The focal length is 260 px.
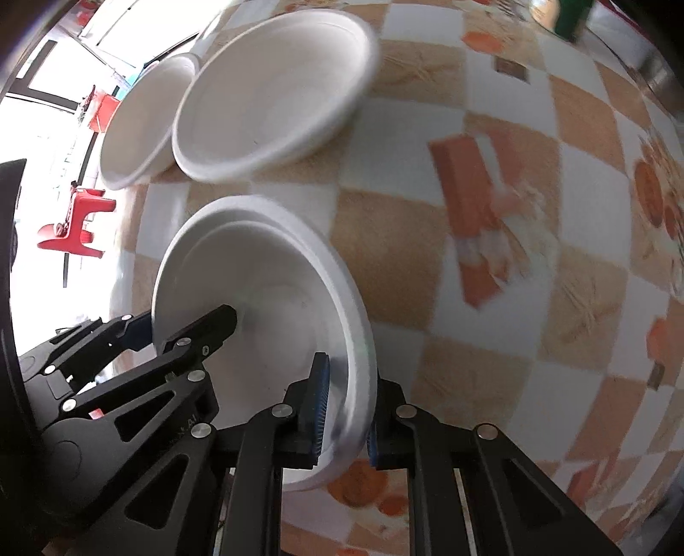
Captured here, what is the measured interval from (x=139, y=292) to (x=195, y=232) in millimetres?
164

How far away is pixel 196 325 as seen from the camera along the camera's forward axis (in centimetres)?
11.8

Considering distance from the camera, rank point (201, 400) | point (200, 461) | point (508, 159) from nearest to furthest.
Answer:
point (200, 461) → point (201, 400) → point (508, 159)

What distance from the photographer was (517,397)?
12.7 centimetres

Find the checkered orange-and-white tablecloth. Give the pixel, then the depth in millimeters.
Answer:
(492, 364), 132 millimeters

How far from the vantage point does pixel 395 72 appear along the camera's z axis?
0.460ft

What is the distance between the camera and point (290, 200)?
161mm

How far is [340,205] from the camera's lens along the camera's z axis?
15.3cm

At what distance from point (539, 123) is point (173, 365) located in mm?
251

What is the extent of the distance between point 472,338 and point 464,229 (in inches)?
2.41

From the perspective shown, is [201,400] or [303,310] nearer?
[201,400]

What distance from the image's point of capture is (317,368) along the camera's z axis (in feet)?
0.347

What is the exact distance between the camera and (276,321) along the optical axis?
145 mm

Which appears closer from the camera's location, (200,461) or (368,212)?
(200,461)

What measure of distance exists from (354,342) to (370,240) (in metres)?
0.085

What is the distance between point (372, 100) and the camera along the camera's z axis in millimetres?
146

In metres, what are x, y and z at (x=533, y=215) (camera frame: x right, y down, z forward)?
(0.111, -0.046, 0.124)

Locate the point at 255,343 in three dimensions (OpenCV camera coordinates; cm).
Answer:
(-5.2, 2.9, 14.8)
